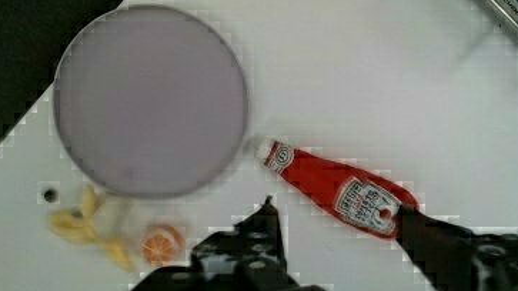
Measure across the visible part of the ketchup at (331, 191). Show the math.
Actual span: about 5.8 cm
Endpoints: (324, 208), (343, 165)
Apparent span = sqrt((343 - 324)^2 + (208 - 165)^2) = 47 px
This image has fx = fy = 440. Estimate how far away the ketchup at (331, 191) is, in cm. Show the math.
Depth = focal length * actual span / apparent span = 440 * 5.8 / 47 = 54.3 cm
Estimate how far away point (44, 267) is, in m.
0.571
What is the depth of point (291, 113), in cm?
58.3
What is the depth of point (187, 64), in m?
0.567
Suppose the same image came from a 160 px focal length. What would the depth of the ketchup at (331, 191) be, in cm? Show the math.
Depth = focal length * actual span / apparent span = 160 * 5.8 / 47 = 19.7 cm
